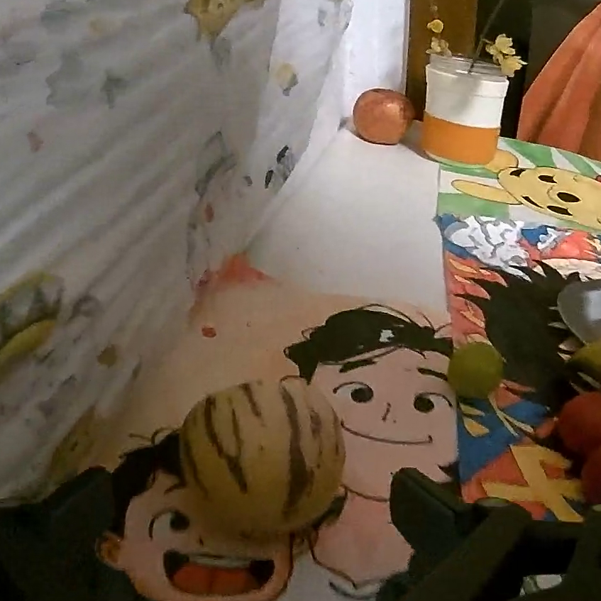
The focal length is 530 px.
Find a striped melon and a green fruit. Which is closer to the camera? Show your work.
Striped melon: pixel (261, 446), depth ≈ 14.7 cm
Green fruit: pixel (474, 366), depth ≈ 21.5 cm
Comparison: 14.7 < 21.5
Answer: striped melon
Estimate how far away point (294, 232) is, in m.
0.343
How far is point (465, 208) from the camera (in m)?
0.389
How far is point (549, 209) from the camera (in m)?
0.400
